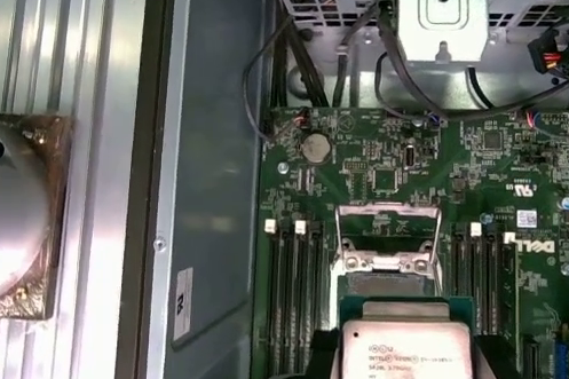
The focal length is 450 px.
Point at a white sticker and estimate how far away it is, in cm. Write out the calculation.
Location: (183, 292)
Edge pixels: (181, 337), (185, 270)
Size in the image = sqrt((185 - 181)^2 + (337 - 270)^2) = 67 px
True size: about 3.1 cm
Depth = focal length * true size / size in the image = 450 * 3.1 / 67 = 20.8 cm
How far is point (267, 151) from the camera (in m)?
0.325
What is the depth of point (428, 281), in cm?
30.4
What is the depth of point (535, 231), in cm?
30.4
